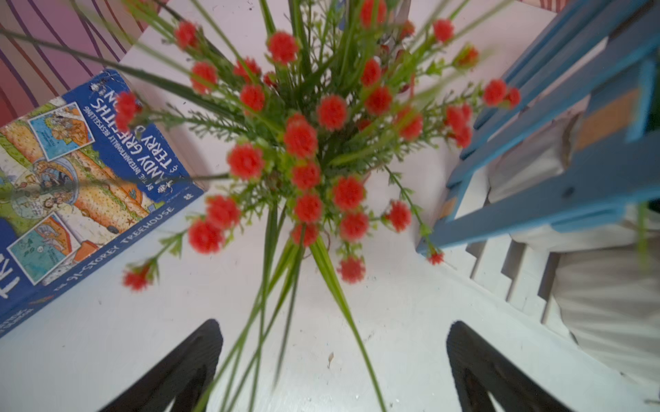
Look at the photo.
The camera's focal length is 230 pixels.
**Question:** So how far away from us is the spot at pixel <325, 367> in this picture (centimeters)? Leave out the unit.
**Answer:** 18.5

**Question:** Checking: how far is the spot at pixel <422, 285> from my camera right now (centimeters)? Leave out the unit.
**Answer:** 20.6

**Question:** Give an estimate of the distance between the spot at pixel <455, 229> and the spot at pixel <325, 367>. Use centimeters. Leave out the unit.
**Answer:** 14.2

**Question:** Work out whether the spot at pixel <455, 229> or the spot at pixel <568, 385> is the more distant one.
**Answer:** spot at pixel <568, 385>

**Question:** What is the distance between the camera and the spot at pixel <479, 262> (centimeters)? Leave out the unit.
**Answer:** 19.5

